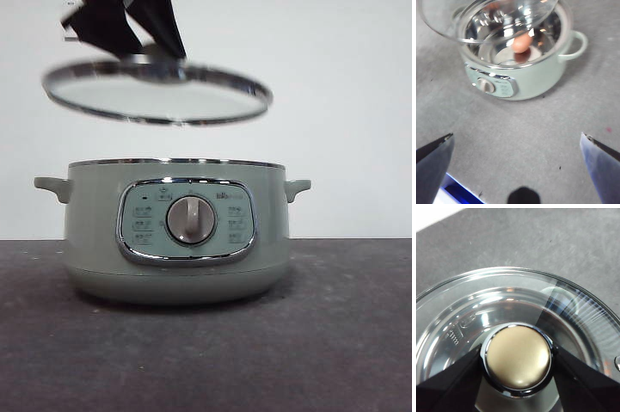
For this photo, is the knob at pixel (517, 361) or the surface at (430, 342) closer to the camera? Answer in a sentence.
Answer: In the depth comparison of the knob at pixel (517, 361) and the surface at (430, 342), the closer one is the knob at pixel (517, 361).
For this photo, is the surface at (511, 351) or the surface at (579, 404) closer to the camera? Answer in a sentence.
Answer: In the depth comparison of the surface at (511, 351) and the surface at (579, 404), the closer one is the surface at (579, 404).
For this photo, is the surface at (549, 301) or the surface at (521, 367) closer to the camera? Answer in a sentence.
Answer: In the depth comparison of the surface at (549, 301) and the surface at (521, 367), the closer one is the surface at (521, 367).
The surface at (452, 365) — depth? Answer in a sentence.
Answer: From where the picture was taken, the surface at (452, 365) is about 9.8 cm away.
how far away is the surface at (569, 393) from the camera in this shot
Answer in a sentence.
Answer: Along the camera's viewing axis, the surface at (569, 393) is 9.4 cm out.
